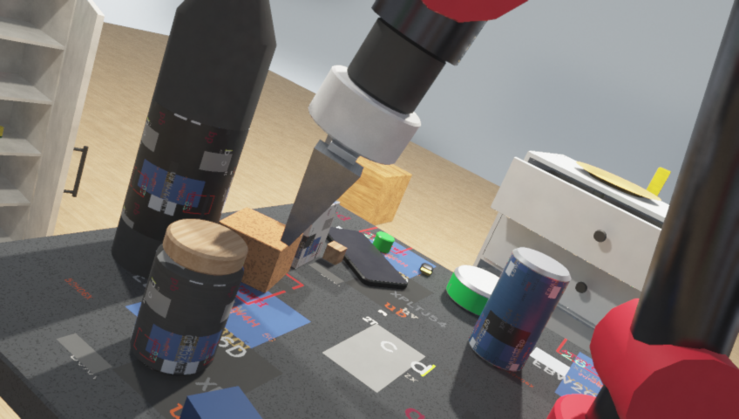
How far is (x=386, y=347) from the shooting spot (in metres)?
0.592

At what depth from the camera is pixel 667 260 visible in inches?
18.38

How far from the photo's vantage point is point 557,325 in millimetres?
1570

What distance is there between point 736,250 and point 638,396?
0.429 feet

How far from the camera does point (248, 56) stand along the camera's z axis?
1.613 feet

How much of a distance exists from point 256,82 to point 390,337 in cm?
28.7

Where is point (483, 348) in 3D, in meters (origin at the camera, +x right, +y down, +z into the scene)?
(0.122, 0.149, 0.639)

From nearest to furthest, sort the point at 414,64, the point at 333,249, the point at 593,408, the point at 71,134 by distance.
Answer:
the point at 414,64
the point at 593,408
the point at 333,249
the point at 71,134

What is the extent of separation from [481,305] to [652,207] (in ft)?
2.922

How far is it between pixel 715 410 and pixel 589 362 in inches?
11.61

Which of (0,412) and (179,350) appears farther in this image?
(0,412)

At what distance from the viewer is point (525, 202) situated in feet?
4.652

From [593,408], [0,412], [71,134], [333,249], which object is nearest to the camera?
[593,408]

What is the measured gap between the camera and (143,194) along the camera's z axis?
0.523 m

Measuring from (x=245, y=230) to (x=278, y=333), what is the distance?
0.114 metres

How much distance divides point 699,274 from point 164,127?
0.440 meters

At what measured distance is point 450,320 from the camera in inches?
27.75

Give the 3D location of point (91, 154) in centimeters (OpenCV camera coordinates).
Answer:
(-114.1, -22.3, 244.1)

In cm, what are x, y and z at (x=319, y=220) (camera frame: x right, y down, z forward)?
(-5.7, 1.2, 67.2)

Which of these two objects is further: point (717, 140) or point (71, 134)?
point (71, 134)

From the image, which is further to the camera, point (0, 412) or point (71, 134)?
point (71, 134)

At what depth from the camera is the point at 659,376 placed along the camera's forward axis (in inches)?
17.73

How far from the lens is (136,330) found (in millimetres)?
435
